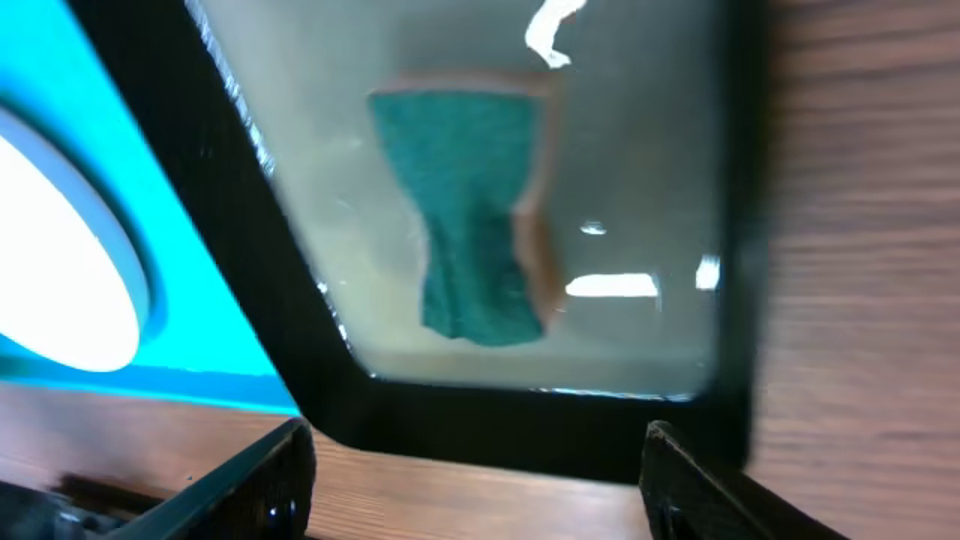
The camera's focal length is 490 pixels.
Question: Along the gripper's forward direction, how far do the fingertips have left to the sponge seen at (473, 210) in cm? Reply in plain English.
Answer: 10.3 centimeters from the fingertips.

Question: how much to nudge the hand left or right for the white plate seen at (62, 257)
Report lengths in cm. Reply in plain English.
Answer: It's 24.3 centimeters left.

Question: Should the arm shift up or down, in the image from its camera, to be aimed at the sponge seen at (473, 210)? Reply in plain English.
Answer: Move the hand up.

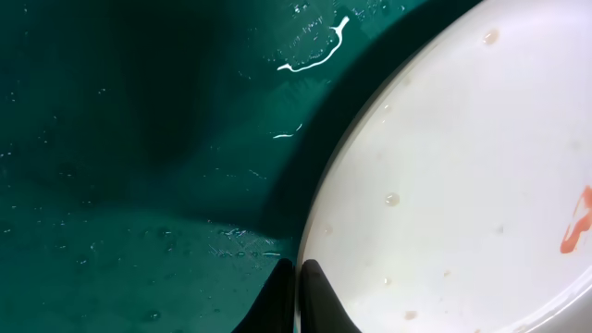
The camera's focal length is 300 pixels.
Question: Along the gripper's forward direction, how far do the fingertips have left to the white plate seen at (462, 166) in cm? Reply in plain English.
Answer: 2.6 centimeters from the fingertips.

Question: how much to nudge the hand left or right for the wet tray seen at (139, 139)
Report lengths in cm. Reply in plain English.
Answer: It's 4.4 centimeters left.

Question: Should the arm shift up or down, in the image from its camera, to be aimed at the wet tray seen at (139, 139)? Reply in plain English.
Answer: Move the hand up.

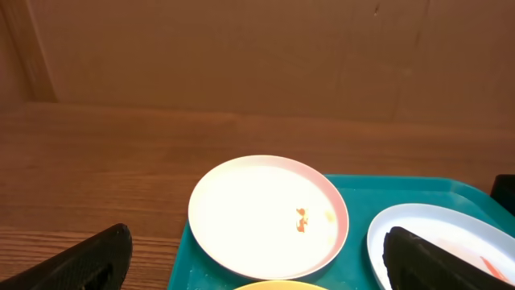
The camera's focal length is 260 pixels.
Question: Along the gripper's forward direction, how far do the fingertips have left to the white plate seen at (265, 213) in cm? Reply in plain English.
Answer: 18.5 centimeters from the fingertips.

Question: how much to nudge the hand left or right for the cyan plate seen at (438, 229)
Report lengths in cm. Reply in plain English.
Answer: It's 22.5 centimeters right.

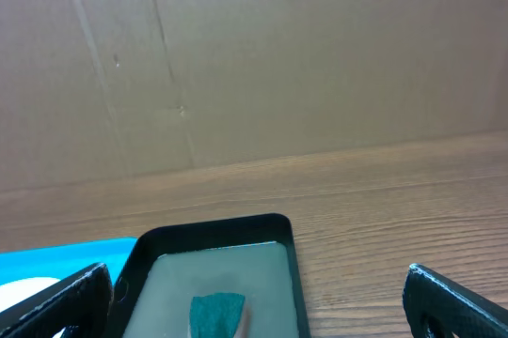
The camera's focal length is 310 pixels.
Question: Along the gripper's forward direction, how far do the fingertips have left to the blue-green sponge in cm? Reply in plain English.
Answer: 11.6 centimeters from the fingertips.

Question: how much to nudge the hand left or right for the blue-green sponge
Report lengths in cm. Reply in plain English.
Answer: It's 3.5 centimeters left.

